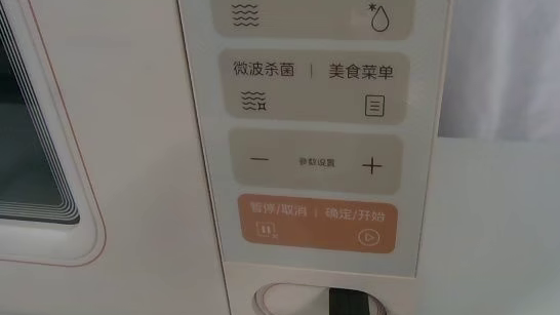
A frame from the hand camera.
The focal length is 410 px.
1. Measure longest side of the orange key at (316,226). Roughly is fine. Tell me briefly.
close to 6 cm
2. How distant is the door at (97,114) from the cream button at (292,303)? Roughly is fine. Answer in a sentence.
My estimate is 11 cm.
